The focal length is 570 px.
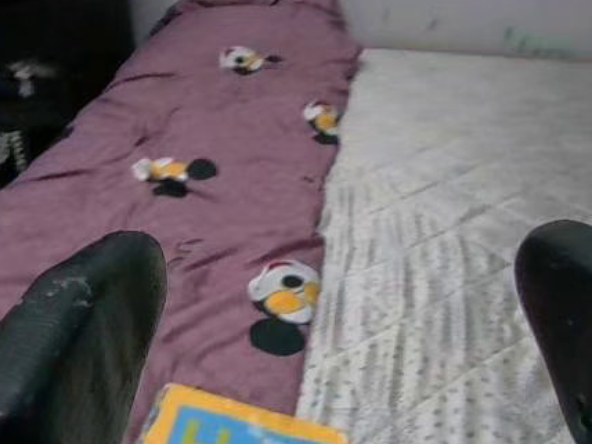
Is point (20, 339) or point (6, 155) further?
point (6, 155)

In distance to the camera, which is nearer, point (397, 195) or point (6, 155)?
point (397, 195)

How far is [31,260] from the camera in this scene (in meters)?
0.647

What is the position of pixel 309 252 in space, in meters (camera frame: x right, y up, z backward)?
(0.015, -0.037, -0.677)

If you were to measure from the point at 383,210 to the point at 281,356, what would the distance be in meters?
0.315

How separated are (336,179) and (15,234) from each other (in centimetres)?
44.2

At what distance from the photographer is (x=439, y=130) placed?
3.286ft

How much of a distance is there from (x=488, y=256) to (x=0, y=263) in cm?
57.7

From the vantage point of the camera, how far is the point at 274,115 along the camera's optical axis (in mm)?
977

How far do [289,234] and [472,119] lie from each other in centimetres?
52.8

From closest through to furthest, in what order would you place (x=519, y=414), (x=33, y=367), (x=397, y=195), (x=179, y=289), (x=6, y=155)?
(x=33, y=367)
(x=519, y=414)
(x=179, y=289)
(x=397, y=195)
(x=6, y=155)

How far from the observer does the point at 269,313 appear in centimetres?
57.9

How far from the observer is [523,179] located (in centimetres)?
86.5

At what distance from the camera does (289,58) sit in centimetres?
119.1

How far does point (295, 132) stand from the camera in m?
0.938

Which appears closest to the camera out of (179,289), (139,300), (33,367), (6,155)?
(33,367)

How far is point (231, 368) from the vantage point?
0.516m

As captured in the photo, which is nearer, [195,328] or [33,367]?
[33,367]

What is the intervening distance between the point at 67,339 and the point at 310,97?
100.3 cm

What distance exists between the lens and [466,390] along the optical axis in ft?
1.714

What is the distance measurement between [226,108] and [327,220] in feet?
1.140

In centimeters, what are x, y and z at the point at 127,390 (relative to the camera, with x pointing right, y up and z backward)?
(-2.5, -2.6, -8.6)

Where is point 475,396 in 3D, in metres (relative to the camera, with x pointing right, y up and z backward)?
(0.166, -0.161, -0.518)
